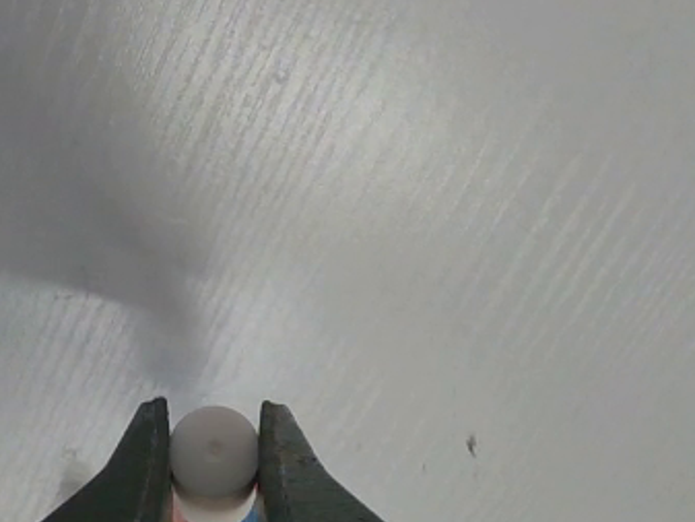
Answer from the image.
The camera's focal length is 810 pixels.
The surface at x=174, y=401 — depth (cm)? About 18 centimetres
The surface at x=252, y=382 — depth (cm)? About 18 centimetres
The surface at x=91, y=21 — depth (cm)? About 14 centimetres
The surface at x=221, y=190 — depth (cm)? About 16 centimetres
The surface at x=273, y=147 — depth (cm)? About 16 centimetres
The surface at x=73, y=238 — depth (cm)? About 15 centimetres
